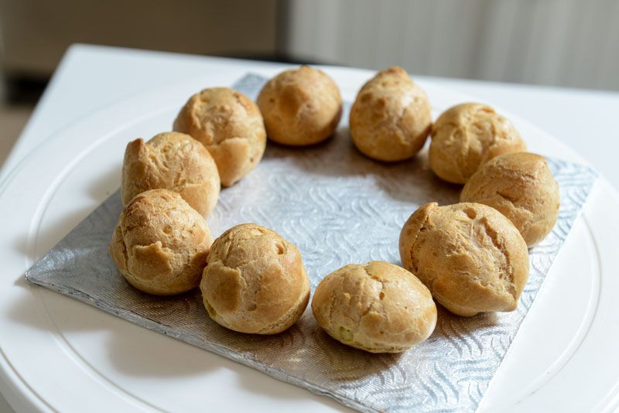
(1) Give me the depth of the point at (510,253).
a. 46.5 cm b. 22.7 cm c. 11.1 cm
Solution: a.
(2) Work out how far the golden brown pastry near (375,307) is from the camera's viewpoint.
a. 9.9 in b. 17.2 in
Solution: b.
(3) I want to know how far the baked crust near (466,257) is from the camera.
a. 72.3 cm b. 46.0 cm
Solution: b.
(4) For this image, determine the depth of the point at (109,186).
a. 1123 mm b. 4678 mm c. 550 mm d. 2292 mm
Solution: c.
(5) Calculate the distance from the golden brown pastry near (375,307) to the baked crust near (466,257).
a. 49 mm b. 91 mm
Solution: a.
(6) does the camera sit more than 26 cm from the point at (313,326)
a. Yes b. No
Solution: a.
